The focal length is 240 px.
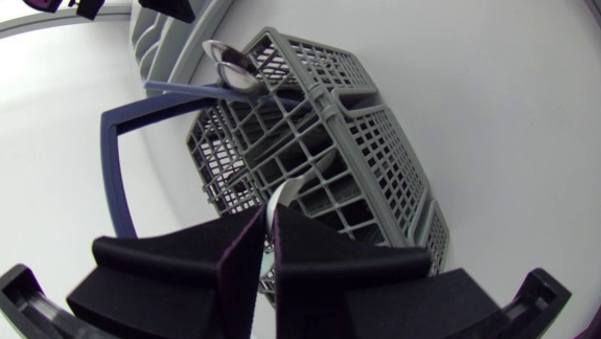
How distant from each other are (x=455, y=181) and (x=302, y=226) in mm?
182

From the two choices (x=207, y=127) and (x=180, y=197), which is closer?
(x=207, y=127)

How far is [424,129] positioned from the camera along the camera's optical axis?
0.629 feet

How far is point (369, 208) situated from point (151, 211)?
0.667 metres

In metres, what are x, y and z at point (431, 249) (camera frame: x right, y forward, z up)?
(0.097, 0.150, -0.061)

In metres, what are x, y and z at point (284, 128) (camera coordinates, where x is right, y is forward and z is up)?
(-0.009, 0.139, 0.024)

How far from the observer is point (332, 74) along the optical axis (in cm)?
15.5

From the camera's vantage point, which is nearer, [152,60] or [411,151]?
[411,151]

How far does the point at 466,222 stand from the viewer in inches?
7.37

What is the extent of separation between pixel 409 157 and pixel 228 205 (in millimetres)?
159

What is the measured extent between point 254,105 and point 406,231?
0.122m

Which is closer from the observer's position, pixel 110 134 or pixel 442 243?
pixel 110 134

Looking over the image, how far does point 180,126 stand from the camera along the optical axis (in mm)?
461

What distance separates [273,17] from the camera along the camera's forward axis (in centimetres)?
24.6

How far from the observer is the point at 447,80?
0.543 feet

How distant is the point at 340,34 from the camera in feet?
0.684

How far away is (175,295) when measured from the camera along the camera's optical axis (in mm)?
35
